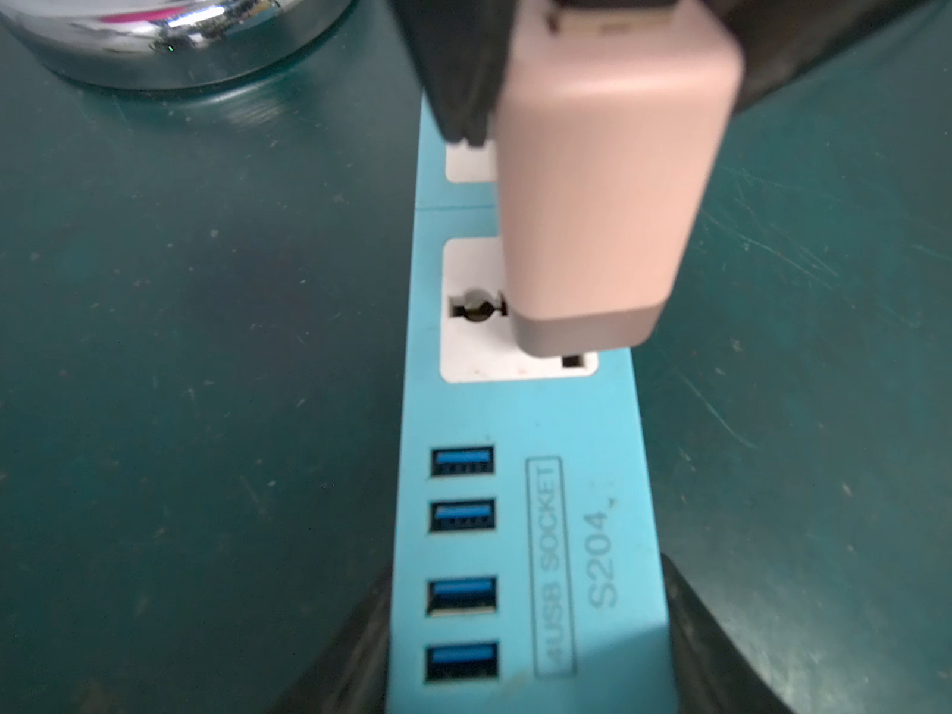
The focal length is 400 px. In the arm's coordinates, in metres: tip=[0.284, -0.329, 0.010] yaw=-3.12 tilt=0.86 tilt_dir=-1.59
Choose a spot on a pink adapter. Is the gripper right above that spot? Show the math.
Pink adapter: pixel (610, 184)
Going straight down, the gripper lands at: (534, 574)
Gap right in the image: about 0.007 m
Gap up in the image: about 0.047 m
Image right, in the arm's axes = (cos(yaw), sin(yaw)) = (cos(-3.12), sin(-3.12)) = (-1.000, -0.022)
Image up, in the arm's axes = (-sin(yaw), cos(yaw)) = (0.022, -1.000)
Move = gap right * image right + gap up * image up = 0.007 * (-1.000, -0.022) + 0.047 * (0.022, -1.000) = (-0.006, -0.047) m
New position = tip + move = (0.284, -0.329) + (-0.006, -0.047) = (0.278, -0.376) m
Length of the move = sqrt((-0.006)^2 + (-0.047)^2) = 0.047 m
Lined up (within 0.02 m)? 0.047 >= 0.02, so no
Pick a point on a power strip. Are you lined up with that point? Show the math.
Power strip: pixel (522, 419)
Going straight down, the gripper lands at: (534, 574)
Gap right in the image: about -0.003 m
Gap up in the image: about 0.029 m
Image right, in the arm's axes = (cos(yaw), sin(yaw)) = (cos(-3.12), sin(-3.12)) = (-1.000, -0.022)
Image up, in the arm's axes = (-sin(yaw), cos(yaw)) = (0.022, -1.000)
Move = gap right * image right + gap up * image up = -0.003 * (-1.000, -0.022) + 0.029 * (0.022, -1.000) = (0.004, -0.029) m
New position = tip + move = (0.284, -0.329) + (0.004, -0.029) = (0.288, -0.358) m
Length of the move = sqrt(0.004^2 + (-0.029)^2) = 0.029 m
Lined up (within 0.02 m)? 0.029 >= 0.02, so no
